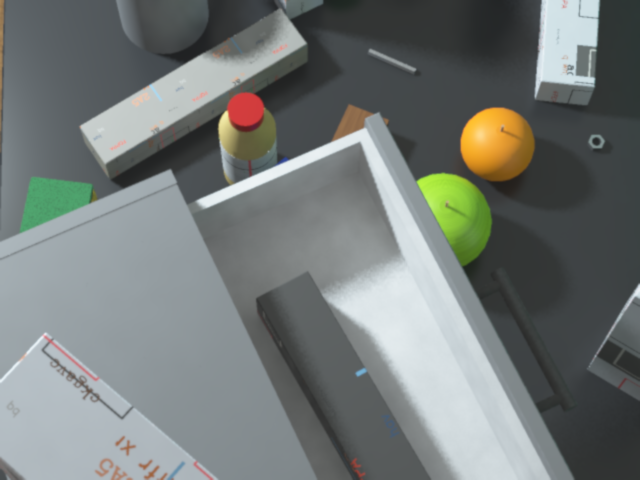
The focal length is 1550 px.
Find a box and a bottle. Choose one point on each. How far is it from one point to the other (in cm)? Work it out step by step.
Box: at (194, 93), depth ≈ 138.3 cm
Bottle: at (247, 138), depth ≈ 129.5 cm
Difference in the image plane ≈ 6.9 cm
Depth difference = 138.3 - 129.5 = 8.8 cm
Distance = √(difference in the image plane² + depth difference²) = √(6.9² + 8.8²) = 11.2 cm
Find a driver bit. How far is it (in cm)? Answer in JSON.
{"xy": [392, 61], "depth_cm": 143.0}
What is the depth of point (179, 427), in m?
1.04
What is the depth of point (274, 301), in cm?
111.8
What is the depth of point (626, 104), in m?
1.42
